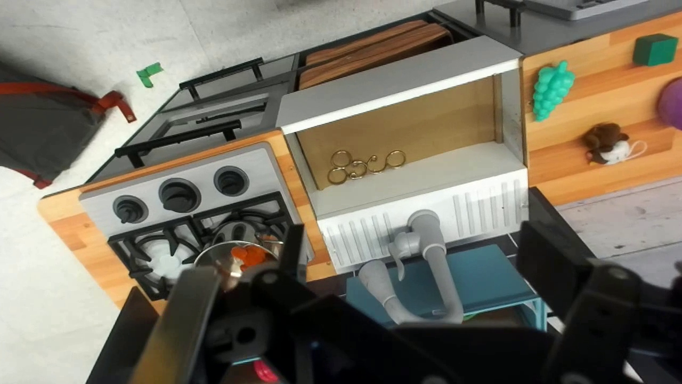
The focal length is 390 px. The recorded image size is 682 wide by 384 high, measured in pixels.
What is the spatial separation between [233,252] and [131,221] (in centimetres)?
16.2

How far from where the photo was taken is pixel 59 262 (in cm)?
148.4

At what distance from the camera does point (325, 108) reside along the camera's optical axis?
1.947ft

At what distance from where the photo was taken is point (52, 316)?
1.62 metres

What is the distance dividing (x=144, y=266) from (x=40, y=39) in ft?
3.10

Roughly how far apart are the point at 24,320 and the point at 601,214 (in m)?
2.07

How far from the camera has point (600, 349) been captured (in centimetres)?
7.9

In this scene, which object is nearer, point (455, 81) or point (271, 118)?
point (455, 81)

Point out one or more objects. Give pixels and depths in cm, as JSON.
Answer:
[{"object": "tap nozzle", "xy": [441, 272], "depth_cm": 49.7}]

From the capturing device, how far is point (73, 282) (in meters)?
1.53

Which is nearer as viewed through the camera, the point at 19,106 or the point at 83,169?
the point at 19,106

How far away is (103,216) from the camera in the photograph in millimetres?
585

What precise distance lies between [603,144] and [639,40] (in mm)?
131

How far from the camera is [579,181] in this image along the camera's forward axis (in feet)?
1.94

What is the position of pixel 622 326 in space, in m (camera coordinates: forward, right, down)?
(0.087, 0.062, 0.029)

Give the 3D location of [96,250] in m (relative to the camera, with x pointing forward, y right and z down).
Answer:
(0.635, -0.400, 0.092)

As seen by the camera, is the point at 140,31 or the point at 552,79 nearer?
the point at 552,79

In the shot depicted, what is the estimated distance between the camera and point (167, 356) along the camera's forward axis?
3.31 inches
